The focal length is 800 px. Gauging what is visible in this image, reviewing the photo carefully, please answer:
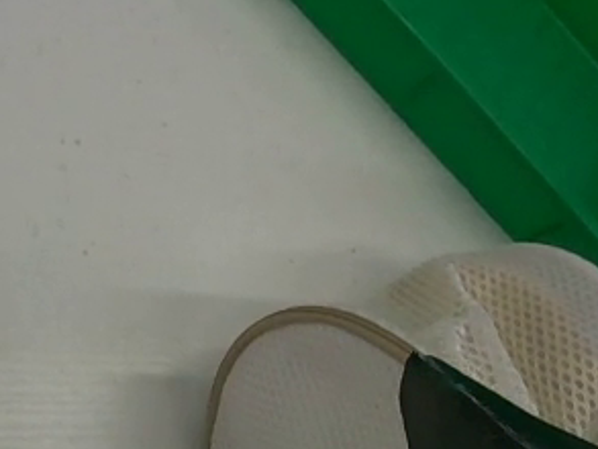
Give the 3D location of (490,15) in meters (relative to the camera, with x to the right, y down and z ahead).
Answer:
(0.145, -0.160, 0.625)

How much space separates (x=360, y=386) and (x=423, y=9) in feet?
1.224

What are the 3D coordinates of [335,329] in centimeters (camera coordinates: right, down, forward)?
(1.3, 3.8, 29.0)

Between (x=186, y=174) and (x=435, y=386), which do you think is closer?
(x=435, y=386)

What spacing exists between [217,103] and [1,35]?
0.123 m

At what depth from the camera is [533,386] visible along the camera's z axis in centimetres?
32.4

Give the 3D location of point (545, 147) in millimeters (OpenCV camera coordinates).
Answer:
(179, -56, 601)

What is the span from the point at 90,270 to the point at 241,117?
0.136m

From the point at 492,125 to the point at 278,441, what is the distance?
9.91 inches

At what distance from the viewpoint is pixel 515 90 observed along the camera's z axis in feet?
1.992

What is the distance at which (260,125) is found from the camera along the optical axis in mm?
462

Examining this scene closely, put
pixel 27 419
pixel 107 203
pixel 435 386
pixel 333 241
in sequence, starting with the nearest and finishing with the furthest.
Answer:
pixel 435 386, pixel 27 419, pixel 107 203, pixel 333 241

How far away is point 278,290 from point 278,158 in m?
0.081

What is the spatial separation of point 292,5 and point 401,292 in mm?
236

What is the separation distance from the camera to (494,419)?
112 millimetres

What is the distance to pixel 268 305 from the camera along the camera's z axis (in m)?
0.420

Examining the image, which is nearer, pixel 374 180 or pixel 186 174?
pixel 186 174

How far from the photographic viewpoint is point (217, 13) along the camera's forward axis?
476 mm

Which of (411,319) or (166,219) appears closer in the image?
(411,319)

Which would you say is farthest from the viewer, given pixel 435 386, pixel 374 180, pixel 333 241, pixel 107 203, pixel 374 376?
pixel 374 180

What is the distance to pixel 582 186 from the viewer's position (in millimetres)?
608

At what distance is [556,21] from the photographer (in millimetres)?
670

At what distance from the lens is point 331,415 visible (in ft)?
0.970
